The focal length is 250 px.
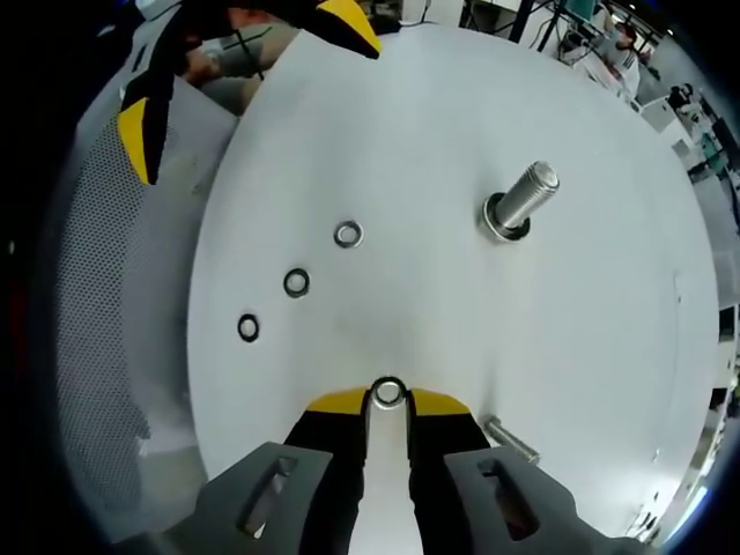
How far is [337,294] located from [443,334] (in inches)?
2.72

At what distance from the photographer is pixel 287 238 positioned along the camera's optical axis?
155 mm

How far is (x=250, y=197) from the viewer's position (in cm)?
16.3

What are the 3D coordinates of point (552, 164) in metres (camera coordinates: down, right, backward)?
(-0.110, 0.161, -0.167)

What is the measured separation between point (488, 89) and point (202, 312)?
0.345 meters

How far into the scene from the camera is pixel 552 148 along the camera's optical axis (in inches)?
6.75

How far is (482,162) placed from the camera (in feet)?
0.543

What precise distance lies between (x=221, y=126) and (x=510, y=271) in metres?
0.289

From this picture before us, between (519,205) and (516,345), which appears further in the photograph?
(516,345)

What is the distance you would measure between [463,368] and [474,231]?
0.089 m

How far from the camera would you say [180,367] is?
15.1cm

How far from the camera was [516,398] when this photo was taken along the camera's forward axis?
13.3 centimetres

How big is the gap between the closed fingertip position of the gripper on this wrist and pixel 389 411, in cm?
1.8

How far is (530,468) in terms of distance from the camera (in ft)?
0.144

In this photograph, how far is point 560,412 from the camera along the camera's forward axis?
0.422 ft

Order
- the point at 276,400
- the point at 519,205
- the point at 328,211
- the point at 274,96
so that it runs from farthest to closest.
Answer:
1. the point at 274,96
2. the point at 328,211
3. the point at 276,400
4. the point at 519,205

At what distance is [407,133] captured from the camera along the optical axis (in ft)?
0.561

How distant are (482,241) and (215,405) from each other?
0.224m

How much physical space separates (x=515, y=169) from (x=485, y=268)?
0.315 feet

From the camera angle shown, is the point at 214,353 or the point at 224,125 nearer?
the point at 214,353

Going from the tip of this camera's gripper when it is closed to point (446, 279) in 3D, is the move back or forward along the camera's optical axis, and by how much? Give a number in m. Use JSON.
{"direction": "forward", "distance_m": 0.023}

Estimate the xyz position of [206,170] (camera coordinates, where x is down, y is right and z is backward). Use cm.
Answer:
(-10.5, -16.1, -16.9)

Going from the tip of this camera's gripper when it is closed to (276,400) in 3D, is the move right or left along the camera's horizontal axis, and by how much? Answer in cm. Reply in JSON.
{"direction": "left", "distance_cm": 7.0}

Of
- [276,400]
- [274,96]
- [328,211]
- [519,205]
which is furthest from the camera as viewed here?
[274,96]

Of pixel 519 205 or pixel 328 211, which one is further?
pixel 328 211

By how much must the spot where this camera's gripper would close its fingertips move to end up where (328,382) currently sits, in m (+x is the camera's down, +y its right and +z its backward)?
(-0.002, -0.034, -0.012)

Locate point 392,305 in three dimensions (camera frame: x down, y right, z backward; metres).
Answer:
(0.014, 0.008, -0.146)
